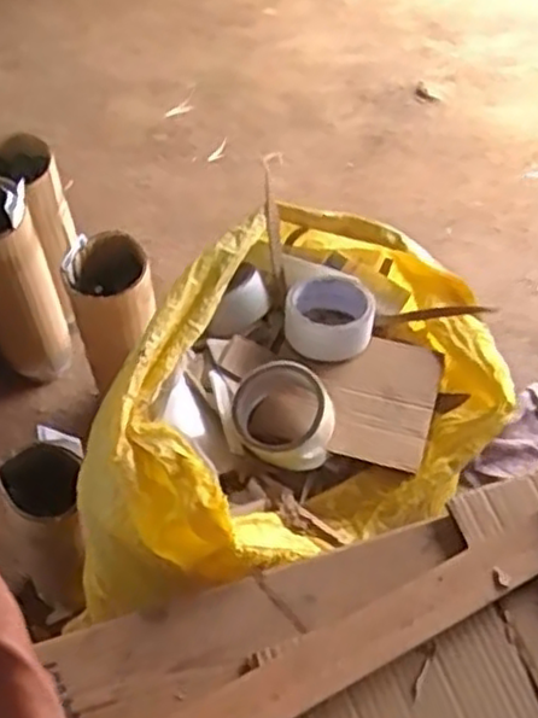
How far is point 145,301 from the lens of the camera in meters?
1.242

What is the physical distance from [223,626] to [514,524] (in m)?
0.253

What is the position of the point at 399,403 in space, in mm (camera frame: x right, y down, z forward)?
(126, 43, 804)

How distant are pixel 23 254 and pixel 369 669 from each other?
3.021 ft

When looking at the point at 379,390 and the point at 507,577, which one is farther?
the point at 379,390

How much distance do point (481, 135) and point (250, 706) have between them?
5.774 ft

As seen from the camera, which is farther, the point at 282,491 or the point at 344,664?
the point at 282,491

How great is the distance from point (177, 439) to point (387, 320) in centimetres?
27.4

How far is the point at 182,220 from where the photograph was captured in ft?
6.340

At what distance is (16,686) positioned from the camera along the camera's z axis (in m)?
0.386

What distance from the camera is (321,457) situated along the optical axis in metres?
0.757

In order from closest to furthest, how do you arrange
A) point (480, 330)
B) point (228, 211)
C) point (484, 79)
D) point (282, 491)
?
point (282, 491)
point (480, 330)
point (228, 211)
point (484, 79)

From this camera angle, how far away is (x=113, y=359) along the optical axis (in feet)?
4.348

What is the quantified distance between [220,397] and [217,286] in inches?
4.46

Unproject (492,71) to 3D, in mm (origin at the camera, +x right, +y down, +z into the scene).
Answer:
(551, -707, 2090)

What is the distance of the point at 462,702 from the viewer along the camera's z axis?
0.619 meters

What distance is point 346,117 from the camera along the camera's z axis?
2.045 meters

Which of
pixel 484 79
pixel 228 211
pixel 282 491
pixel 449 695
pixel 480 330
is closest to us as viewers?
pixel 449 695

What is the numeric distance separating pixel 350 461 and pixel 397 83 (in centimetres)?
155.3

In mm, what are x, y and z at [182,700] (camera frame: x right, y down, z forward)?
(-65, 256, 611)

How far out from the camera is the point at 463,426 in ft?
2.506

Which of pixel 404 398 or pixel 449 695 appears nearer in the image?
pixel 449 695

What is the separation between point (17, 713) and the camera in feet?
1.250
